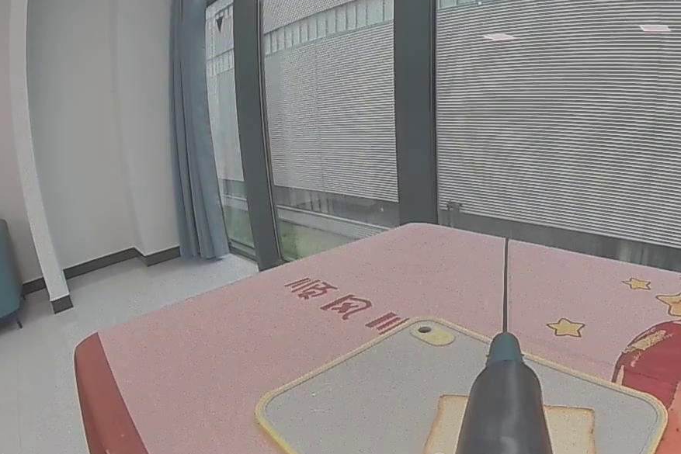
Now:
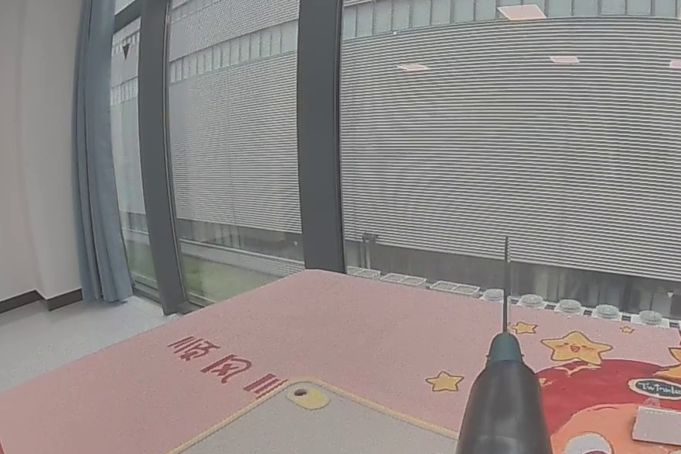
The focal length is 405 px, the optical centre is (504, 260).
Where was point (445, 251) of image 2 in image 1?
[535, 219]
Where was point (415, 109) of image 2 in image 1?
[508, 77]
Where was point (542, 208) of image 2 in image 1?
[636, 179]
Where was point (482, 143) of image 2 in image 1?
[576, 112]
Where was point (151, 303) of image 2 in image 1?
[247, 260]
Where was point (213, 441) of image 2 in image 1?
[337, 373]
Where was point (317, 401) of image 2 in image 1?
[443, 338]
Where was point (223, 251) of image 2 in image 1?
[315, 216]
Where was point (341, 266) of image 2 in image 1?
[430, 232]
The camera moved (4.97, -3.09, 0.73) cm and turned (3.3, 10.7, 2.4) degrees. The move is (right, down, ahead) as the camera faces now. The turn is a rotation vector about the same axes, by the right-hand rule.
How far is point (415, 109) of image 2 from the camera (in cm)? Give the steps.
Same point in image 1: (508, 77)
Lens distortion: too large to triangulate
Estimated depth ≈ 142.5 cm
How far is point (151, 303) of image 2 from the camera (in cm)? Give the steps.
Same point in image 1: (247, 260)
Lens distortion: too large to triangulate
Estimated depth ≈ 226.6 cm
